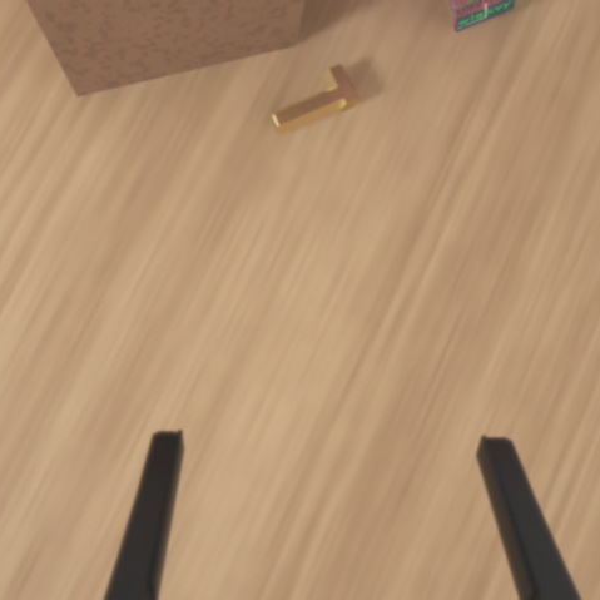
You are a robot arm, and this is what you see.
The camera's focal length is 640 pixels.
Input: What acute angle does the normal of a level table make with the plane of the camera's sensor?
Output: 81 deg
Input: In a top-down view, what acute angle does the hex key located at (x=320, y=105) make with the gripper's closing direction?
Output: 26 deg
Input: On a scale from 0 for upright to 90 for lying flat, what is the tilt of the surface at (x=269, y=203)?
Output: 90 deg
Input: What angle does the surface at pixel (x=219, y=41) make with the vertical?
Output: 0 deg
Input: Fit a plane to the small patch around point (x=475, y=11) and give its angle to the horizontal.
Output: 90 deg
